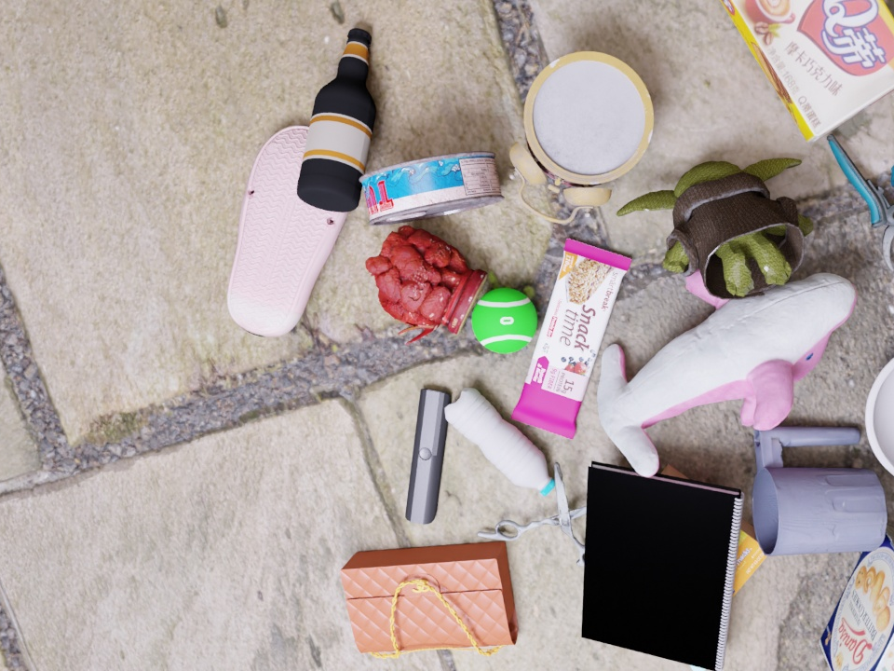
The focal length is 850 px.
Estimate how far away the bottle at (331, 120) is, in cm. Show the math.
Edges: (359, 27), (323, 210)
Physical size ≈ 18.2 cm
Apparent size = √((359 - 323)² + (210 - 27)²) = 187 px
Depth = focal length × physical size / apparent size = 850 × 18.2 / 187 = 82.7 cm
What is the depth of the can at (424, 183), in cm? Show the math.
Edges: (365, 198), (498, 176)
Physical size ≈ 12.7 cm
Apparent size = √((498 - 365)² + (198 - 176)²) = 135 px
Depth = focal length × physical size / apparent size = 850 × 12.7 / 135 = 80.0 cm
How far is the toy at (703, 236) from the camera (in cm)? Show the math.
Edges: (619, 215), (805, 217)
Physical size ≈ 16.9 cm
Apparent size = √((805 - 619)² + (217 - 215)²) = 186 px
Depth = focal length × physical size / apparent size = 850 × 16.9 / 186 = 77.2 cm
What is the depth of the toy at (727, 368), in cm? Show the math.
Edges: (596, 399), (856, 302)
Physical size ≈ 26.4 cm
Apparent size = √((856 - 596)² + (399 - 302)²) = 278 px
Depth = focal length × physical size / apparent size = 850 × 26.4 / 278 = 80.7 cm
